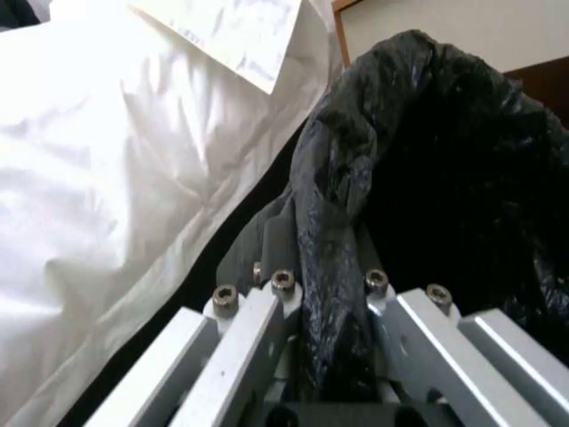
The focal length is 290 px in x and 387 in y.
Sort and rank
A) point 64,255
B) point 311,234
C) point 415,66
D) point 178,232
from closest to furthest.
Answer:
point 311,234 < point 415,66 < point 64,255 < point 178,232

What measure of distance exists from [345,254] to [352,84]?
69mm

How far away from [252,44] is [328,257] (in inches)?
10.92

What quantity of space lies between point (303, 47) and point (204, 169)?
20.9 cm

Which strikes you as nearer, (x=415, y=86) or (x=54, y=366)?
(x=415, y=86)

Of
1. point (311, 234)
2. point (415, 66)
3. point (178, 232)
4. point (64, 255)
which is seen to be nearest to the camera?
point (311, 234)

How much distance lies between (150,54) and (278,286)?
0.952ft

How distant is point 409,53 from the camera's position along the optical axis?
0.499 feet

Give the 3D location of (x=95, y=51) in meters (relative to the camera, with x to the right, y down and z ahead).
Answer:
(-0.181, -0.115, 0.271)

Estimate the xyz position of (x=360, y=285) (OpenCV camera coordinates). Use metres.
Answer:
(0.026, 0.019, 0.098)

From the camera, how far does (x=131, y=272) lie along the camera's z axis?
282mm

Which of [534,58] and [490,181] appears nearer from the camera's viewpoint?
[490,181]

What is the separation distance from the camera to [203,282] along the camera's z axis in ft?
1.310

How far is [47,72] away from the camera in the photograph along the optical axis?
243 millimetres

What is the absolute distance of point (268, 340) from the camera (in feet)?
0.271

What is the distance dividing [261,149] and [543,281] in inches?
13.06

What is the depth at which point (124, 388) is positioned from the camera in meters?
0.066

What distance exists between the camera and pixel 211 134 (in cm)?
35.3

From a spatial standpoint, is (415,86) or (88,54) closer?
(415,86)

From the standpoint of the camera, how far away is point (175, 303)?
360 millimetres

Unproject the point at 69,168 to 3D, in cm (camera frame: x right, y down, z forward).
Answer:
(-18.2, -2.8, 24.0)

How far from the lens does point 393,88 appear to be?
0.480 ft
